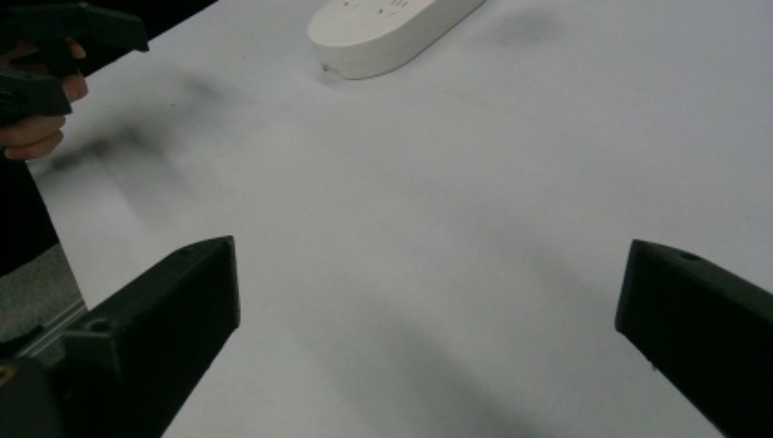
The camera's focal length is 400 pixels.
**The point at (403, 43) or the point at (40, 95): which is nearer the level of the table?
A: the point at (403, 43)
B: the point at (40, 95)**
A: the point at (403, 43)

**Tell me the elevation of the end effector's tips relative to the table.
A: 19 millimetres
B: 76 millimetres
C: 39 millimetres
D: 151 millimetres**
B: 76 millimetres

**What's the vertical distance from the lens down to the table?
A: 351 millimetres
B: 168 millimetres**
B: 168 millimetres

